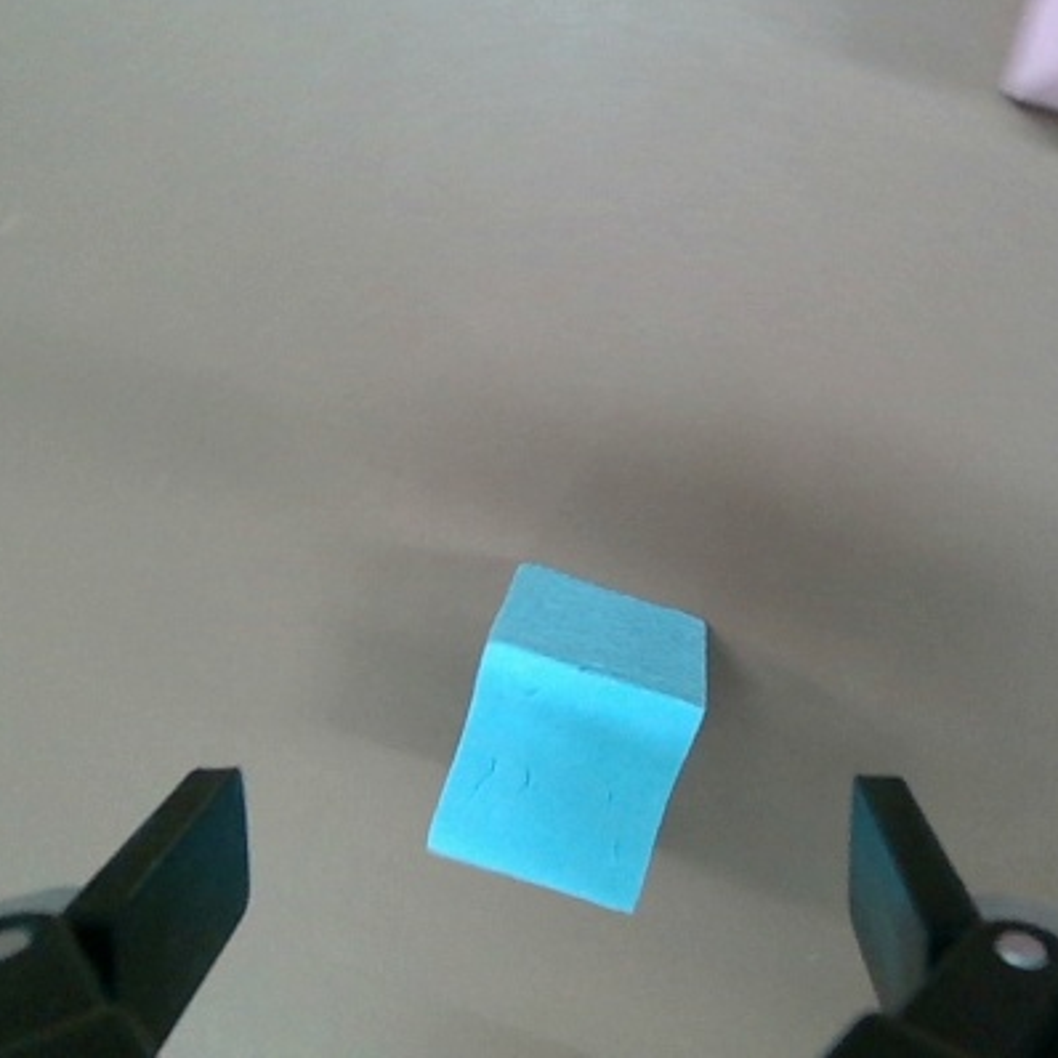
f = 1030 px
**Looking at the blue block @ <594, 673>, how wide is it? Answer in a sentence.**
The blue block @ <594, 673> measures 5.5 cm across.

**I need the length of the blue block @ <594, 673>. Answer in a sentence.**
Taking its longest dimension, the blue block @ <594, 673> measures about 8.2 cm.

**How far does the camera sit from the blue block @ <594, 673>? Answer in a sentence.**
The camera sees the blue block @ <594, 673> at a depth of 26.0 cm.

